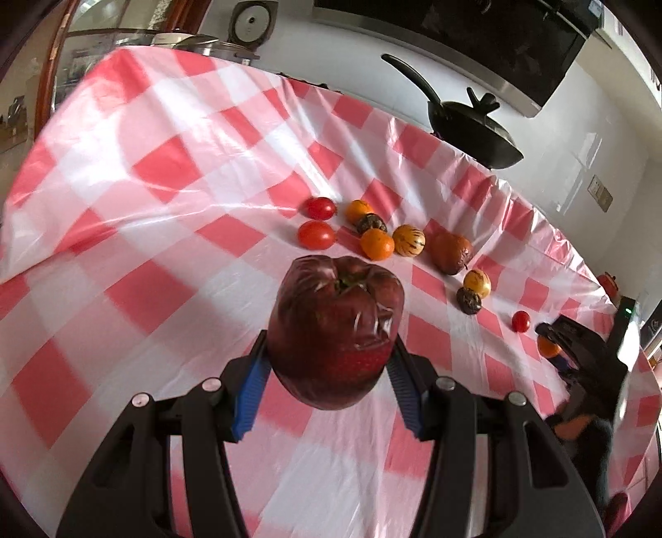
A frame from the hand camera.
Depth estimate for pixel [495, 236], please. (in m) 0.351 m
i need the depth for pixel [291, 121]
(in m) 0.334 m
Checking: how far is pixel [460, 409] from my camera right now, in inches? 2.4 in
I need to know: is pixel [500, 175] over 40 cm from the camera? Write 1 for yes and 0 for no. 1
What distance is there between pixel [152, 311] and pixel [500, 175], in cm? 111.6 cm
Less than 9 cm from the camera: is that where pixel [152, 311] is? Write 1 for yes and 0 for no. 0
